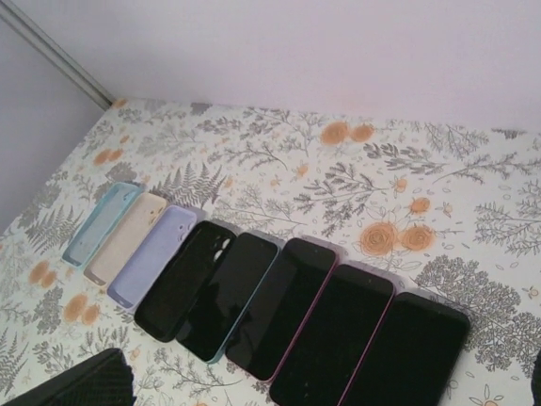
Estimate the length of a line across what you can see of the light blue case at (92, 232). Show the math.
Actual span ≈ 15.4 cm
Edges: (70, 263), (130, 183)
Apparent span = √((130 − 70)² + (263 − 183)²) = 100 px
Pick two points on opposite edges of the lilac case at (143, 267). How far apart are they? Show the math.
Actual span ≈ 15.2 cm
Edges: (118, 303), (185, 209)
Apparent span = √((185 − 118)² + (303 − 209)²) = 115 px
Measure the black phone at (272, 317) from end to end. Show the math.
Actual span ≈ 14.4 cm
Edges: (244, 369), (314, 244)
Apparent span = √((314 − 244)² + (369 − 244)²) = 143 px
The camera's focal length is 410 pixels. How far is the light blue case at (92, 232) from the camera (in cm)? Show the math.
Depth = focal length × actual span / apparent span = 410 × 15.4 / 100 = 63.1 cm
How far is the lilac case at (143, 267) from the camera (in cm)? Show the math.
Depth = focal length × actual span / apparent span = 410 × 15.2 / 115 = 54.2 cm
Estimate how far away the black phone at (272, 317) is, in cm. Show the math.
Depth = focal length × actual span / apparent span = 410 × 14.4 / 143 = 41.3 cm
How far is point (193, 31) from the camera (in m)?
0.55
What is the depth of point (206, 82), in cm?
64.8
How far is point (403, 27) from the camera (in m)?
0.38
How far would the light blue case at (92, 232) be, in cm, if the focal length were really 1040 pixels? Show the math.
Depth = focal length × actual span / apparent span = 1040 × 15.4 / 100 = 160.2 cm
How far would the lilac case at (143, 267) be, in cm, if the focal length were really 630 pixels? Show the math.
Depth = focal length × actual span / apparent span = 630 × 15.2 / 115 = 83.3 cm
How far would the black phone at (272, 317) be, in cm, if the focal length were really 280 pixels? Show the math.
Depth = focal length × actual span / apparent span = 280 × 14.4 / 143 = 28.2 cm
